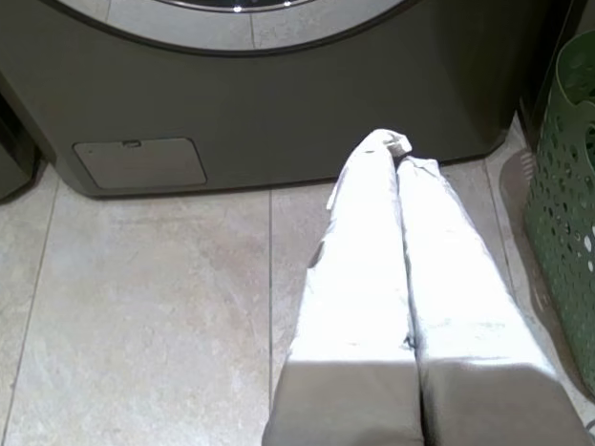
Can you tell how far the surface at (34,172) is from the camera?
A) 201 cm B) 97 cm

B) 97 cm

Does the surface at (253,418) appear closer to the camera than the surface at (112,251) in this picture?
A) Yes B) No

A) Yes

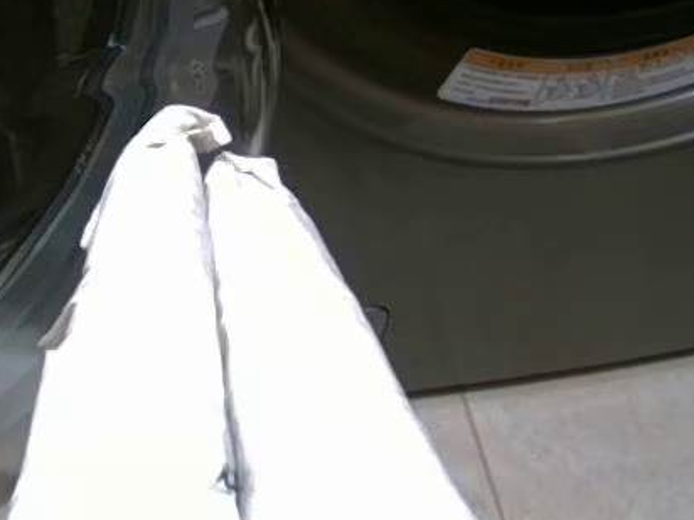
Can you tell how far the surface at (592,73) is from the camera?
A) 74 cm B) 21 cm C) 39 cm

A) 74 cm

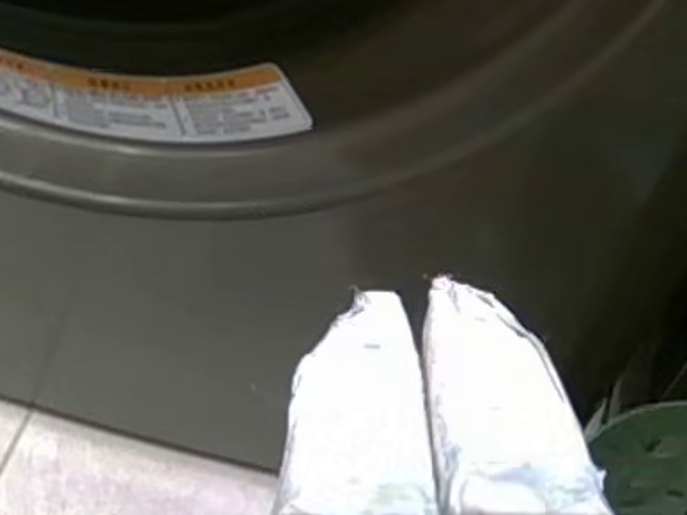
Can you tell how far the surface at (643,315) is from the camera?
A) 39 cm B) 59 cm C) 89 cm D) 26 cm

B) 59 cm

